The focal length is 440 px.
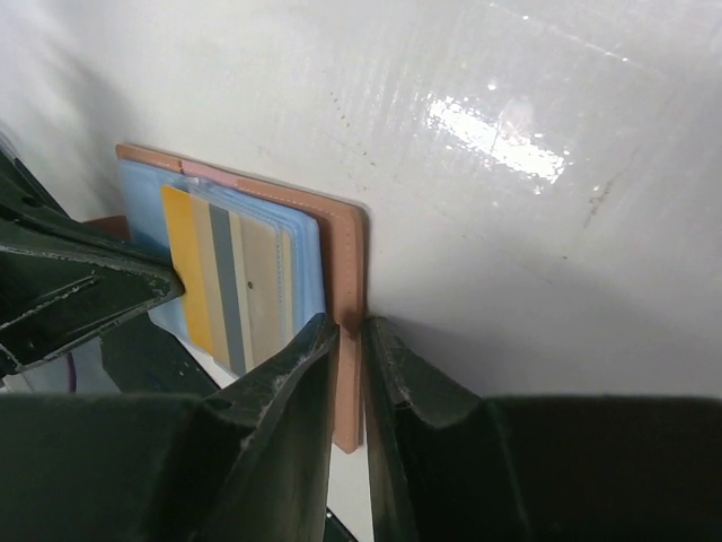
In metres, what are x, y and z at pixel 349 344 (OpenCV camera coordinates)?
(-0.003, 0.027, 0.156)

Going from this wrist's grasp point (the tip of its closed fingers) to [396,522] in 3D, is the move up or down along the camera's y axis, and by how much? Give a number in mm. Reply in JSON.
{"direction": "down", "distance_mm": 20}

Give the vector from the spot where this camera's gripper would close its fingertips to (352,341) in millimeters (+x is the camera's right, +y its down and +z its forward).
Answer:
(1, 7, 5)

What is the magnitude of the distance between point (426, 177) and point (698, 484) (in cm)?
9.8

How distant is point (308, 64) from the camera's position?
0.132m

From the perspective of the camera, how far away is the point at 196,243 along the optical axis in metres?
0.190

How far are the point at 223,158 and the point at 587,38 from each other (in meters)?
0.132

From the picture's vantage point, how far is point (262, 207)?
0.156m

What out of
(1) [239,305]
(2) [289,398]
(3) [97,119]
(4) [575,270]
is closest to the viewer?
(2) [289,398]

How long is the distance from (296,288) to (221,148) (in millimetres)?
65

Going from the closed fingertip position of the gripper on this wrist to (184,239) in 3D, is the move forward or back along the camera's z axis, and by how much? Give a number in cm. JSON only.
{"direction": "forward", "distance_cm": 4.6}

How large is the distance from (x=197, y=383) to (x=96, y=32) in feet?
0.631

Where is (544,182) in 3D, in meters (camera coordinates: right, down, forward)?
(0.042, -0.019, 0.100)

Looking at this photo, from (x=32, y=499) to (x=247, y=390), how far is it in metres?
0.052

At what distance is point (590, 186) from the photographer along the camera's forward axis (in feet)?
0.309

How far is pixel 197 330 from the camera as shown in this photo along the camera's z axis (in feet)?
0.723

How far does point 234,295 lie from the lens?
18.6 cm

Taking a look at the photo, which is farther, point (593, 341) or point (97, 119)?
point (97, 119)

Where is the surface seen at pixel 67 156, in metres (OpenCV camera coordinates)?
(-0.188, -0.072, 0.283)

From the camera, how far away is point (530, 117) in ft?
0.320

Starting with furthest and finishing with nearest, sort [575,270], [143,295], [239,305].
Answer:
[143,295], [239,305], [575,270]

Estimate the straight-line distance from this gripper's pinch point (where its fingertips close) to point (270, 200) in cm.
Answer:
5.3

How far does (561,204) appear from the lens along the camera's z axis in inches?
3.91

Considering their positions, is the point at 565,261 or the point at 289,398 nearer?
the point at 289,398

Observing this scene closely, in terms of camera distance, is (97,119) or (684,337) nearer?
(684,337)

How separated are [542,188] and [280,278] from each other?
0.312 feet

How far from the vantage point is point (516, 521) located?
2.8cm
